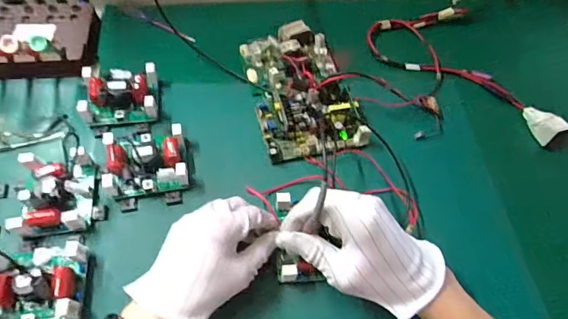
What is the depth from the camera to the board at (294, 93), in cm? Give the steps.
Edge pixels: (283, 25), (332, 150)
Real size parallel to the image plane: about 17.0 cm
Size in pixels = sqrt((332 - 283)^2 + (150 - 25)^2) = 134 px
Focal length: about 410 px
Depth = focal length * real size / size in pixels = 410 * 17.0 / 134 = 52.0 cm
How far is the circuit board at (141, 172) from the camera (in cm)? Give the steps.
Edge pixels: (100, 175), (192, 175)
Real size parallel to the image plane: about 10.0 cm
Size in pixels = 192 - 100 = 92 px
Depth = focal length * real size / size in pixels = 410 * 10.0 / 92 = 44.6 cm
